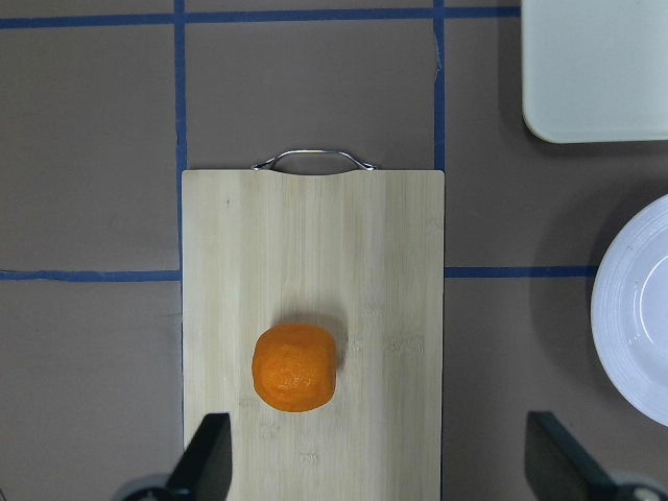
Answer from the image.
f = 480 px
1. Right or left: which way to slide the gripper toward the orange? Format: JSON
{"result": "left"}
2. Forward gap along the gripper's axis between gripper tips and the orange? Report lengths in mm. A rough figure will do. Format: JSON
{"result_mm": 222}
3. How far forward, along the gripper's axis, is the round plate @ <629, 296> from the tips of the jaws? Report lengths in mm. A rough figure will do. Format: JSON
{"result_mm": 267}
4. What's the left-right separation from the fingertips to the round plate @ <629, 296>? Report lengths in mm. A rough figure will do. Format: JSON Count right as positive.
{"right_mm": 248}
